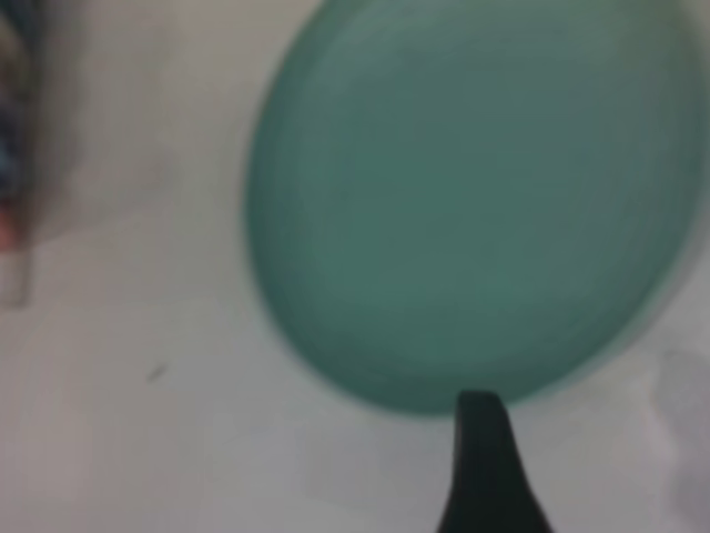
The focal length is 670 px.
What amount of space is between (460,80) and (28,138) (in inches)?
12.73

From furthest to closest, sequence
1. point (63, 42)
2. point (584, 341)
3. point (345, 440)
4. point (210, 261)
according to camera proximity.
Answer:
point (63, 42)
point (210, 261)
point (345, 440)
point (584, 341)

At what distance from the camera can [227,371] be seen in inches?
13.79

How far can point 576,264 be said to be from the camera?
0.258 meters

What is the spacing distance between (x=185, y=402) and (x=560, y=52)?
0.823 ft

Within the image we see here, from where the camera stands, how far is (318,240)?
12.82 inches

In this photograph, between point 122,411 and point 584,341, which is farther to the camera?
point 122,411

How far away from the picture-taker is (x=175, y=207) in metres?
0.390

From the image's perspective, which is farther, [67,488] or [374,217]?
[67,488]

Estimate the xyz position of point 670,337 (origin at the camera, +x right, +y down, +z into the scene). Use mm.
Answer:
(113, 23, 240)

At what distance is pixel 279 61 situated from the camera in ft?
1.143

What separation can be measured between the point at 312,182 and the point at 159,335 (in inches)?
5.10

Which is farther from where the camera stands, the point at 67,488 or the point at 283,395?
the point at 67,488

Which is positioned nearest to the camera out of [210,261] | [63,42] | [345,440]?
[345,440]

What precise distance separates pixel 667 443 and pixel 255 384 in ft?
0.617

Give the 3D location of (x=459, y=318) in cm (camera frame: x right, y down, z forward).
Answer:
(4.6, 1.9, 28.1)

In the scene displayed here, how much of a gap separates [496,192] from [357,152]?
74 mm

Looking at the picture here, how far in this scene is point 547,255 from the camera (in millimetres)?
264

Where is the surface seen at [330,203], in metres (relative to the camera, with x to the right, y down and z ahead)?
(-0.009, -0.033, 0.326)

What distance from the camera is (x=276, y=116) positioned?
34.6 cm

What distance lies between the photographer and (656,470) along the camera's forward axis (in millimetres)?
236

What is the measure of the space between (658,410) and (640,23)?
5.67 inches

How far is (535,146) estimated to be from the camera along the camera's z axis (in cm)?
27.4
